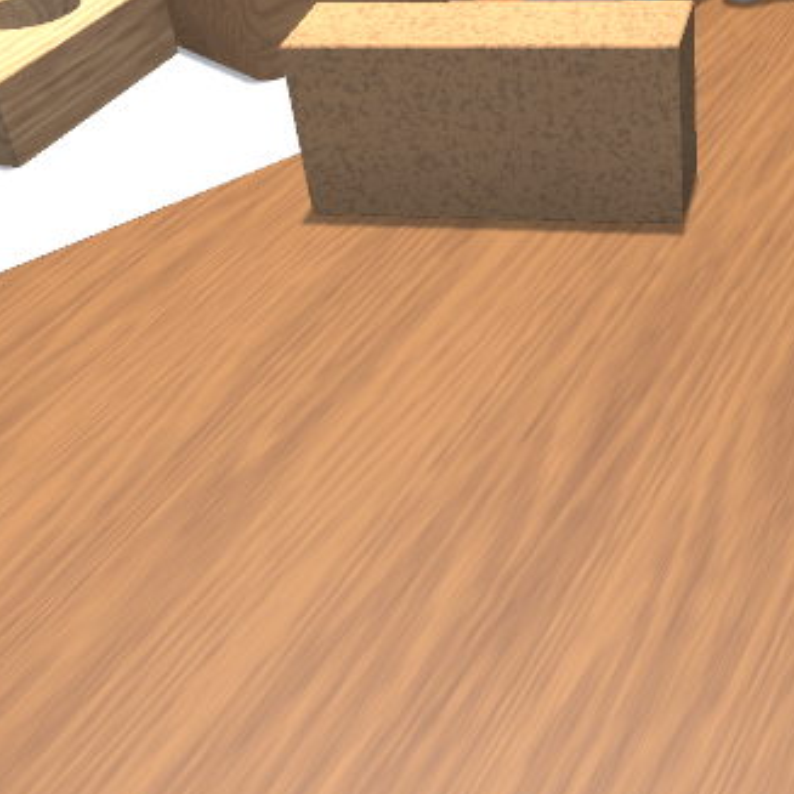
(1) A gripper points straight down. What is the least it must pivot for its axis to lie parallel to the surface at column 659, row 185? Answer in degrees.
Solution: 0
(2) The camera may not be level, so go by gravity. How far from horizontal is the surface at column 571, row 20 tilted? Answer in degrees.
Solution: 0
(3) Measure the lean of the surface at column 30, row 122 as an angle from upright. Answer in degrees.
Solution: 0
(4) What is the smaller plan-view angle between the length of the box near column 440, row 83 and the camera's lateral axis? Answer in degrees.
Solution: 17
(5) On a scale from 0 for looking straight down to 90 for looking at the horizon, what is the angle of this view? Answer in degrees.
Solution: 56
